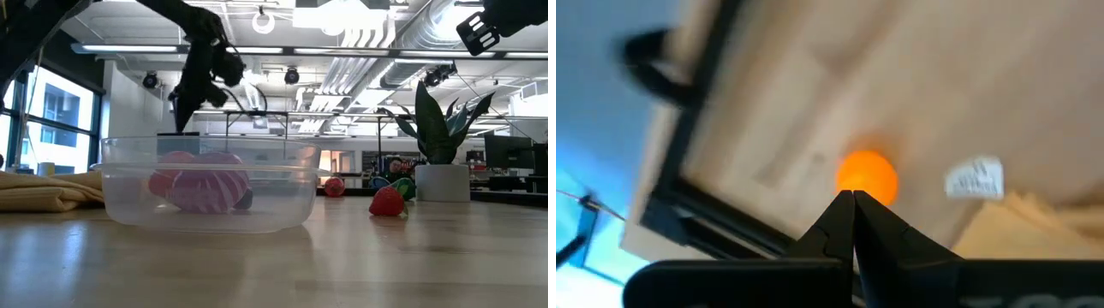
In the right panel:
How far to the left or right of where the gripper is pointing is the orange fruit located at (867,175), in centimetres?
right 1.9 centimetres
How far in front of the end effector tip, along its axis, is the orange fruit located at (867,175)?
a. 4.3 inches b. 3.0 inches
a. 4.3 inches
